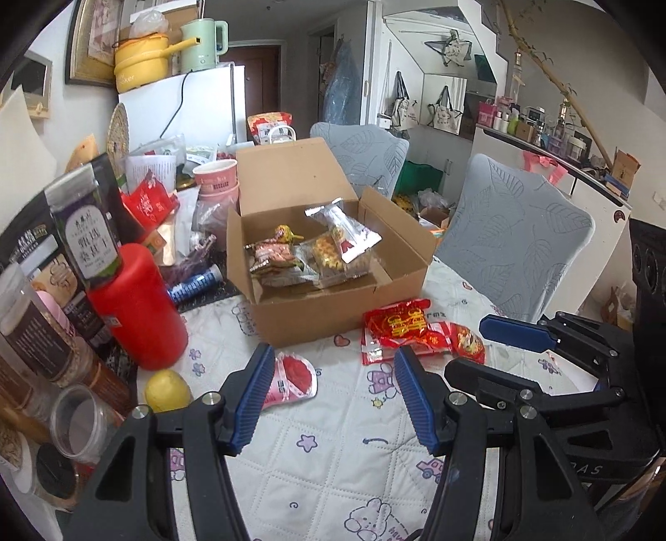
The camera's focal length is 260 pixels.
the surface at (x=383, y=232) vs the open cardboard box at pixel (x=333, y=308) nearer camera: the open cardboard box at pixel (x=333, y=308)
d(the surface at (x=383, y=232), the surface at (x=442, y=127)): 90.7 in
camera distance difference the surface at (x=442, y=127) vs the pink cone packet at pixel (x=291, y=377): 66.4 in
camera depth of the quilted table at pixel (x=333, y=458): 8.6 in
